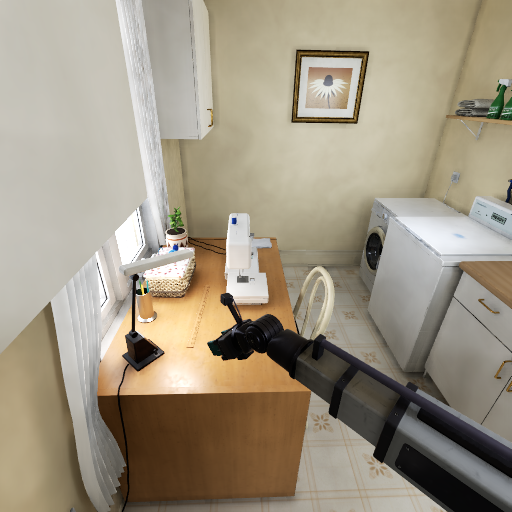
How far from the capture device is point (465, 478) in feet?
1.193

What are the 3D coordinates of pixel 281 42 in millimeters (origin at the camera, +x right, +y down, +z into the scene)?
(201, -1684, 2321)

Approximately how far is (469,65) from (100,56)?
2965 millimetres

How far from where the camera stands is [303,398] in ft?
3.441

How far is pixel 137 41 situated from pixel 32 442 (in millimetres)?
1671

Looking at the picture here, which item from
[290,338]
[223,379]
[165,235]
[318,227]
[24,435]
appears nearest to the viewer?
[290,338]

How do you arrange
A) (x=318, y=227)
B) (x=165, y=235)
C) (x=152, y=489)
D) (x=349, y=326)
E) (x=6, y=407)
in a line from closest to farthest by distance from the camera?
(x=6, y=407) < (x=152, y=489) < (x=165, y=235) < (x=349, y=326) < (x=318, y=227)

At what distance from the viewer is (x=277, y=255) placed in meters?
1.911

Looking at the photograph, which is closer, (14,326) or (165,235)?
(14,326)

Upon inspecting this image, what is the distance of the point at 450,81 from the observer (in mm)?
2493

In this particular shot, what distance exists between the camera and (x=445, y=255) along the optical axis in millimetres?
1638

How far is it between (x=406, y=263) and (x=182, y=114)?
1.715 metres

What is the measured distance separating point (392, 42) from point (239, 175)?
5.329ft

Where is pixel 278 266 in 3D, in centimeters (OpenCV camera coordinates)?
(13.7, 6.4, 178.8)

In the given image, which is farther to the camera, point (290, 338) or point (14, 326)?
point (290, 338)

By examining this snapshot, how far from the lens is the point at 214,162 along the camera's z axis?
8.987ft

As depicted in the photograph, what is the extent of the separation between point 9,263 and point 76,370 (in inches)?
27.97

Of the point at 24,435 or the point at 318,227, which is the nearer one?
the point at 24,435

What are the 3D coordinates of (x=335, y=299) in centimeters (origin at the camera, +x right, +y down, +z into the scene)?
(74.6, 40.8, 276.0)

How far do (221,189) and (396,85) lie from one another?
1761mm

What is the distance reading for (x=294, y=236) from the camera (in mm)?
3134

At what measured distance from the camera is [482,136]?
2242 mm

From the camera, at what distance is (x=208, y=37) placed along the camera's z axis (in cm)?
221.1
